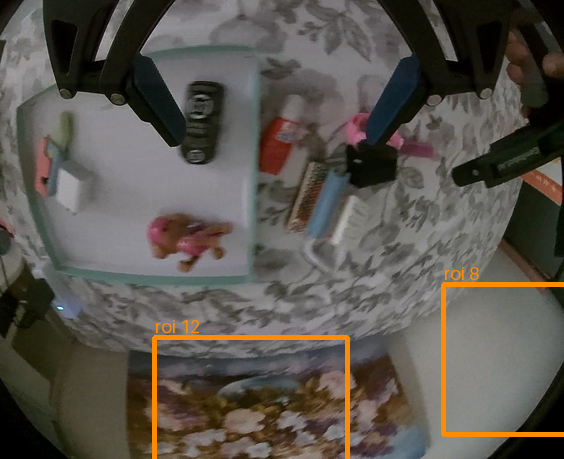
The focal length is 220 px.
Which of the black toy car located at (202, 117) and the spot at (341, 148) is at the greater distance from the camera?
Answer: The spot at (341, 148).
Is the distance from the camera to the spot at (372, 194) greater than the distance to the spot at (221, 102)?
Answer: Yes.
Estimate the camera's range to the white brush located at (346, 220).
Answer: 19.6 cm.
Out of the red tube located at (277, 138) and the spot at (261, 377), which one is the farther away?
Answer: The spot at (261, 377).
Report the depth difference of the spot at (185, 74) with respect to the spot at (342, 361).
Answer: -22.5 cm.
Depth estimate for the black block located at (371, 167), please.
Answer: 19.5 cm.
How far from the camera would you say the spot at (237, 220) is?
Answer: 22.2 cm.
